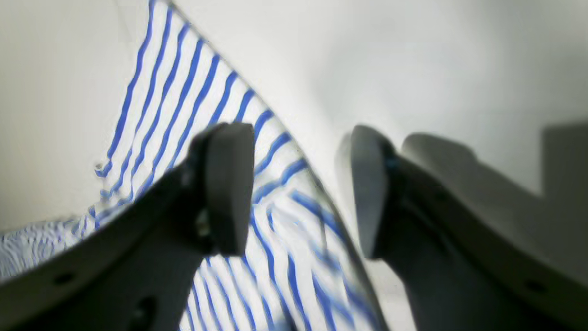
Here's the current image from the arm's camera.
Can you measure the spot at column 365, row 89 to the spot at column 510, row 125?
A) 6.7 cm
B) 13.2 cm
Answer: A)
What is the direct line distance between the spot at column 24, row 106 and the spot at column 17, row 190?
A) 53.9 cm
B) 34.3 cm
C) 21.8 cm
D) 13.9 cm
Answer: D)
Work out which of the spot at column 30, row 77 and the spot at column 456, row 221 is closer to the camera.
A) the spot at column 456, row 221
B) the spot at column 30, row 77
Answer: A)
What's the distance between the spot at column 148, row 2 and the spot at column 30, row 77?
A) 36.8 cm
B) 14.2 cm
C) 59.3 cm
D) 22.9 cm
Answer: D)
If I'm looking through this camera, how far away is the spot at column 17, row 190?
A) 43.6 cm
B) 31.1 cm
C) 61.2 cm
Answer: A)
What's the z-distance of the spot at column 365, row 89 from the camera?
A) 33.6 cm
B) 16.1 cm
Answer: B)
